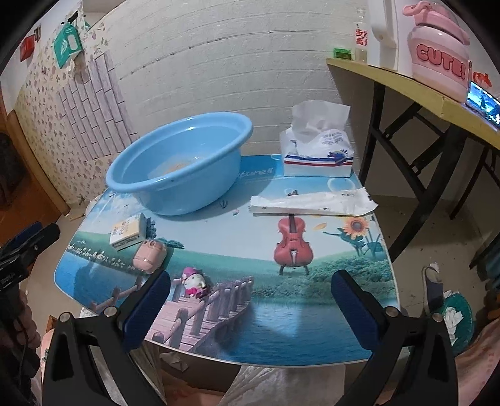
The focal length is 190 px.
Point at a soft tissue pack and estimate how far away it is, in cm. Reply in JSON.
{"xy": [317, 152], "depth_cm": 28.8}
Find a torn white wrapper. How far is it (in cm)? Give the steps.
Location: (313, 204)
Edge pixels: (312, 192), (314, 215)
Size in the image = √((314 − 312)² + (215 − 192)²) = 23 px
Actual size ≈ 3.2 cm
Depth = focal length × actual size / size in the image = 190 × 3.2 / 23 = 26.4 cm
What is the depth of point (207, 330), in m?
0.163
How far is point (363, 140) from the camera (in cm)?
67.2
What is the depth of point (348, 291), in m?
0.082
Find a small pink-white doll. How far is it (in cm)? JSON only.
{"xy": [194, 282], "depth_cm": 18.5}
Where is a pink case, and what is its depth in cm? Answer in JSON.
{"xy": [148, 255], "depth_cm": 20.6}
